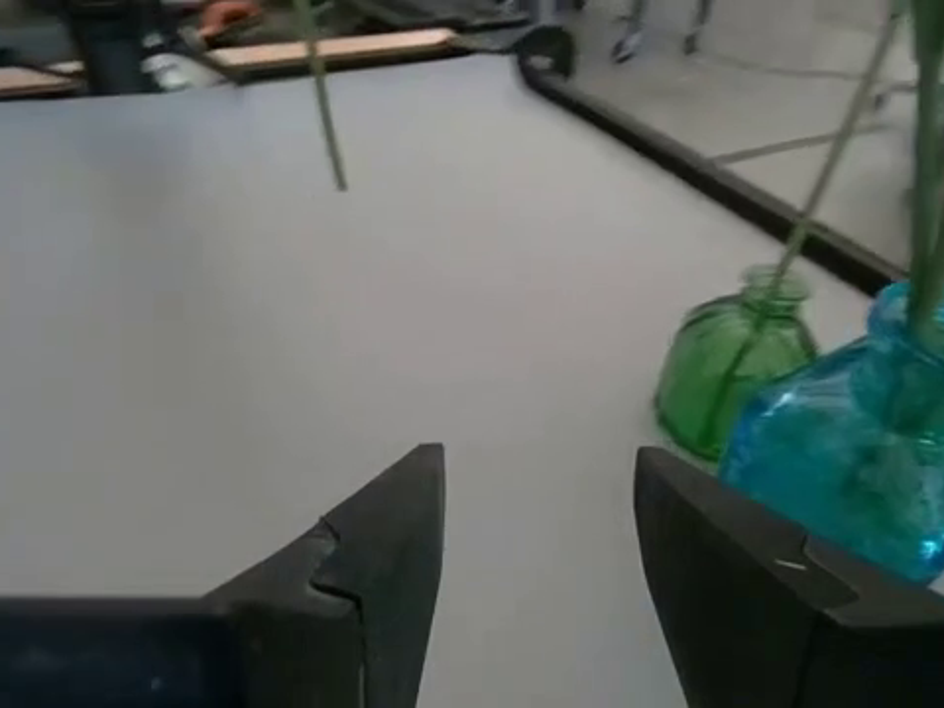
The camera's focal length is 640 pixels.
> Is the blue vase at [882, 451] at a smaller or larger distance from the camera than the green vase at [742, 345]? Say closer or farther.
closer
> answer left or right: which way must the blue vase at [882, 451] move to be horizontally centred in the image?
left
> is the claw on the left of the green vase at [742, 345]?
yes
